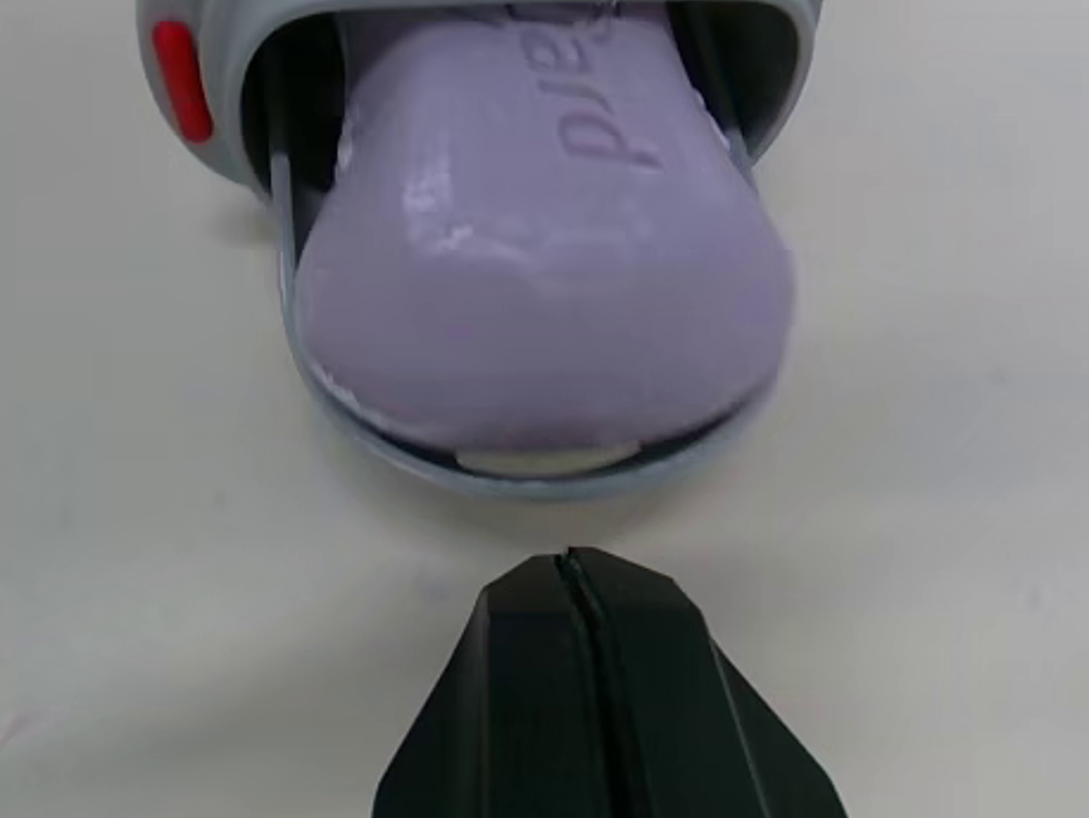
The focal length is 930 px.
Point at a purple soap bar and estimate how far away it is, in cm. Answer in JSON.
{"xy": [545, 267], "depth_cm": 8.9}
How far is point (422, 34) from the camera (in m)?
0.098
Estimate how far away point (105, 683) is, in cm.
11.1
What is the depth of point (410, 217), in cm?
9.1
